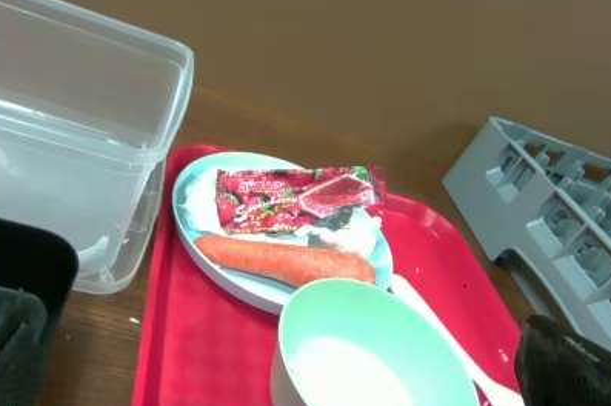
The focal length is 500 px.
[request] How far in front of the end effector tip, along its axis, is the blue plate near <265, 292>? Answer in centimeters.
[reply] approx. 20.1 cm
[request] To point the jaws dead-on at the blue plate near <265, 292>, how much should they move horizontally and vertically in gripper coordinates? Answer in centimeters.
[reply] left: 0.9 cm, down: 16.0 cm
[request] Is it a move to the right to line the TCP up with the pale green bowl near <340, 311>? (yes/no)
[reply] yes
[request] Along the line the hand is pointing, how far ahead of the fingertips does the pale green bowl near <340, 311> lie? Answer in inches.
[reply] approx. 7.0 in
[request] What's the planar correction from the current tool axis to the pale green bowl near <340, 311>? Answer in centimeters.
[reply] right: 4.1 cm, down: 15.5 cm
